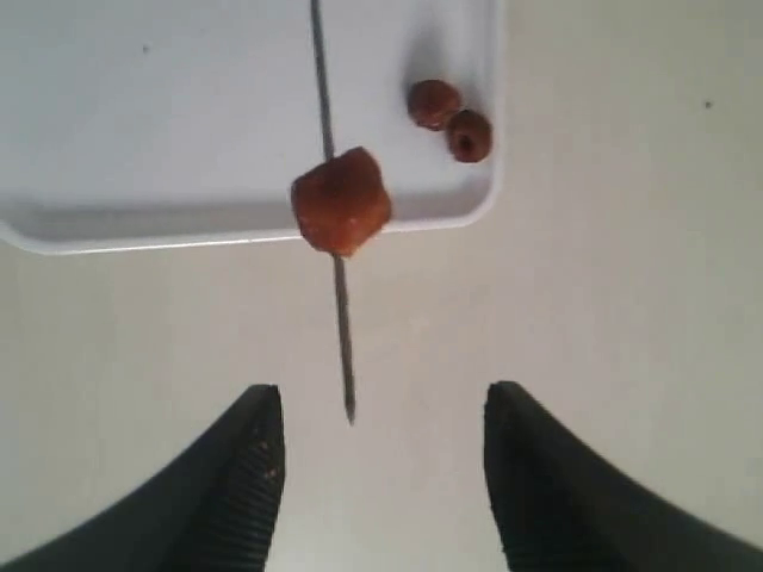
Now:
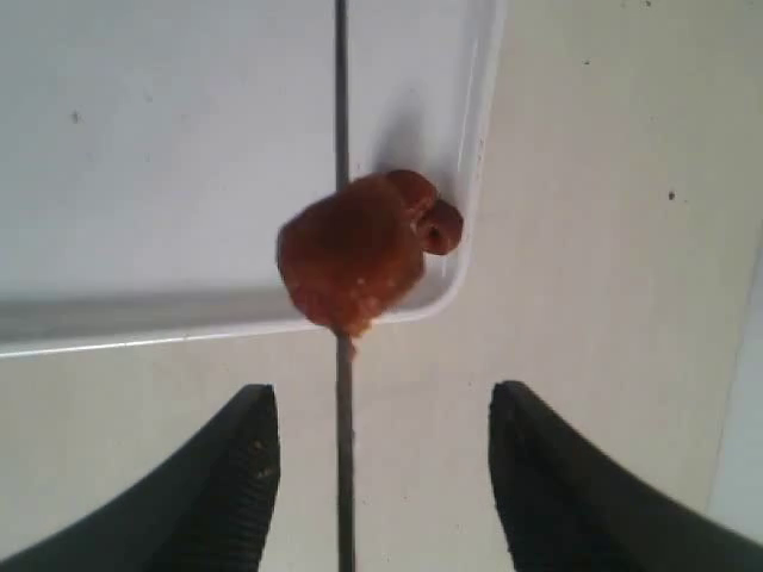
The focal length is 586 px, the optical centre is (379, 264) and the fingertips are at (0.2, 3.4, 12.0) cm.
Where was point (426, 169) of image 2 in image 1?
[452, 77]
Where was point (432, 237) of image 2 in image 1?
[462, 146]
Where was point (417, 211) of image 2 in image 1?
[444, 116]
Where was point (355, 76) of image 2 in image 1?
out of view
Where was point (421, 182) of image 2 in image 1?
[446, 92]
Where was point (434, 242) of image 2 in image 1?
[466, 150]
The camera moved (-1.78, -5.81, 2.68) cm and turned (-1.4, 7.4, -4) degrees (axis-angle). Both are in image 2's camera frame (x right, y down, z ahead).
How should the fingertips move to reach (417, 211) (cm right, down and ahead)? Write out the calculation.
Same point in image 1: (444, 116)
Lens distortion: small
Corrected for the turn = (444, 116) rotated by (1.4, -7.4, 4) degrees = (379, 104)
Parallax in y = 104 − 211 = -107 px
Pixels from centre = 104 − 264 = -160 px
Depth = (focal length × move down − pixels from centre × move ahead) ÷ parallax = (586 × (-5.81) − (-160) × 2.68) ÷ (-107) = (-3404.66 − (-428.8)) ÷ (-107) = -2975.86 ÷ (-107) = 27.8 cm
Right of the camera = (x − centre x) × depth ÷ focal length = (417 − 379) × 27.8 ÷ 586 = 1.8 cm
Down from the camera = (y − centre y) × depth ÷ focal length = (211 − 264) × 27.8 ÷ 586 = -2.5 cm
From the fingertips = (right, down, depth) − fingertips = (1.8, -2.5, 27.8) − (0.2, 3.4, 12.0) = (1.6, -5.9, 15.8) cm
If I closed now, would that point be between the fingertips? no
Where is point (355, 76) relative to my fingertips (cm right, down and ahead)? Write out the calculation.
Same point in image 1: out of view, so can't triangulate
Estimated depth ≈ 26.5 cm
Right of the camera = (x − centre x) × depth ÷ focal length = (355 − 379) × 26.5 ÷ 586 = -1.1 cm
Down from the camera = (y − centre y) × depth ÷ focal length = (76 − 264) × 26.5 ÷ 586 = -8.5 cm
From the fingertips = (right, down, depth) − fingertips = (-1.1, -8.5, 26.5) − (0.2, 3.4, 12.0) = (-1.3, -11.9, 14.5) cm
If I closed now, would that point be between the fingertips? no
